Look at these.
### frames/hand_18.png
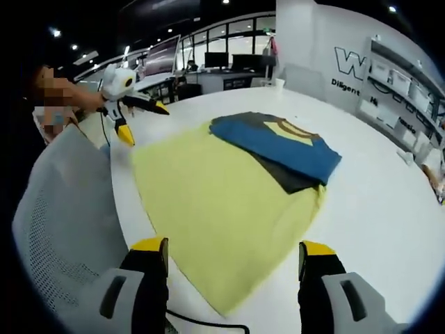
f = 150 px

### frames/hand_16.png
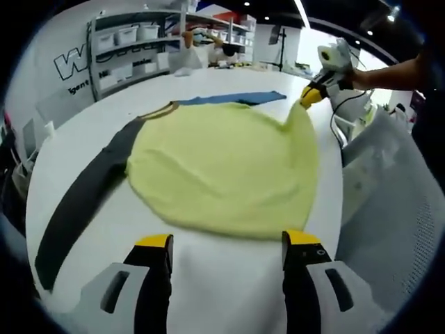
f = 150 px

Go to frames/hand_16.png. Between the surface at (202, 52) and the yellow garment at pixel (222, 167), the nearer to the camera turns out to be the yellow garment at pixel (222, 167).
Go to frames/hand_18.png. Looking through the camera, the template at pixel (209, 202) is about eight inches away.
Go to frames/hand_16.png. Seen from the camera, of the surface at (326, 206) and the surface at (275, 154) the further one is the surface at (275, 154).
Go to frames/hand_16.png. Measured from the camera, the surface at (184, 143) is ten inches away.
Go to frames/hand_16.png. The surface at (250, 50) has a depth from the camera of one hundred forty-three inches.
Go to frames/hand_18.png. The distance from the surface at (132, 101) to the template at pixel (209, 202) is twelve inches.
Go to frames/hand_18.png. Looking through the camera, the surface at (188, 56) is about one hundred sixty-two inches away.
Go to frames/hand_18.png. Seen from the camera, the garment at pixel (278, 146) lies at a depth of twelve inches.
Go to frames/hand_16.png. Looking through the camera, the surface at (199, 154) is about nine inches away.
